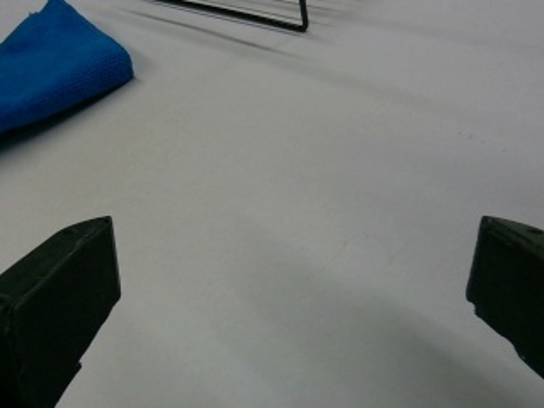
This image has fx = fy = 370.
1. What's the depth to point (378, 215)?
15.8 cm
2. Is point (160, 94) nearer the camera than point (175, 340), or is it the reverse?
point (175, 340)
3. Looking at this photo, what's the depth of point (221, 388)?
12.8 cm
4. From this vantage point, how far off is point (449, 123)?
18.1 cm
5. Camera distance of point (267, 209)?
17.2 cm
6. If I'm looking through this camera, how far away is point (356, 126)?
19.3 cm
